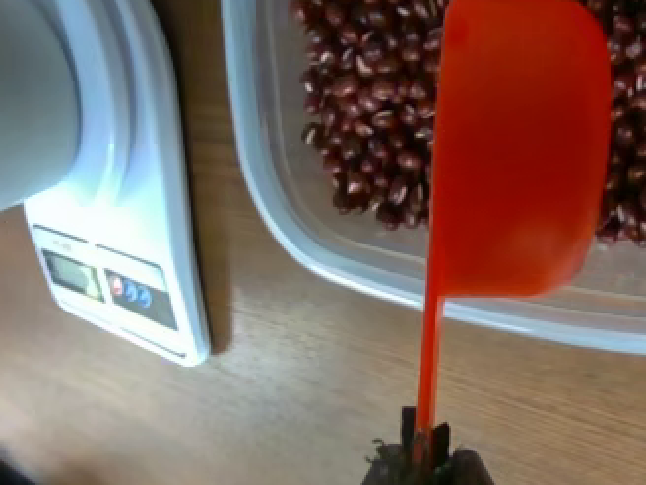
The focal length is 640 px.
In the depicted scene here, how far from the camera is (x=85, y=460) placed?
0.541 meters

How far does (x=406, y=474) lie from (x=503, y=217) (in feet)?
0.119

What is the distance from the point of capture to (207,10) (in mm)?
307

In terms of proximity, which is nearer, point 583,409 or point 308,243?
point 308,243

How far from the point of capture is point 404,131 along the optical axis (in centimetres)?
18.1

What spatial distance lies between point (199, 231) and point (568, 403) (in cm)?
21.1

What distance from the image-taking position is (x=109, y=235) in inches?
14.74

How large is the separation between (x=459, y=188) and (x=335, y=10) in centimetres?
11.4

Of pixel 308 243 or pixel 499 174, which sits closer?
pixel 499 174

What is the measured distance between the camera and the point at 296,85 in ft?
0.631

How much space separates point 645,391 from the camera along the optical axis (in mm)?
197

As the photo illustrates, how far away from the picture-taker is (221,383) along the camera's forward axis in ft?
1.233

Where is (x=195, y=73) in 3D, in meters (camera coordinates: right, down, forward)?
(-0.059, -0.081, 0.323)

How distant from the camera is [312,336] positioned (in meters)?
0.310

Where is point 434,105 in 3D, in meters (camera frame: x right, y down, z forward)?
(0.031, -0.038, 0.174)

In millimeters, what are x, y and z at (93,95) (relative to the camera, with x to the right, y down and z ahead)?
(-103, -67, 316)

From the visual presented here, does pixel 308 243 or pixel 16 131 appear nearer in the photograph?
pixel 308 243

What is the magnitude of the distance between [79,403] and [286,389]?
25.3 centimetres

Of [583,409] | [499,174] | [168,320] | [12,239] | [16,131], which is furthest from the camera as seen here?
[12,239]

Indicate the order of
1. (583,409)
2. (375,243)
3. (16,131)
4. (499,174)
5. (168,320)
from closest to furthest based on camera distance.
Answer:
(499,174) < (375,243) < (583,409) < (16,131) < (168,320)

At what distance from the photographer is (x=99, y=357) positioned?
47.7 centimetres

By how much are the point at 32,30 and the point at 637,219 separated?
0.892ft

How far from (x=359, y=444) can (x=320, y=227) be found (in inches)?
6.13
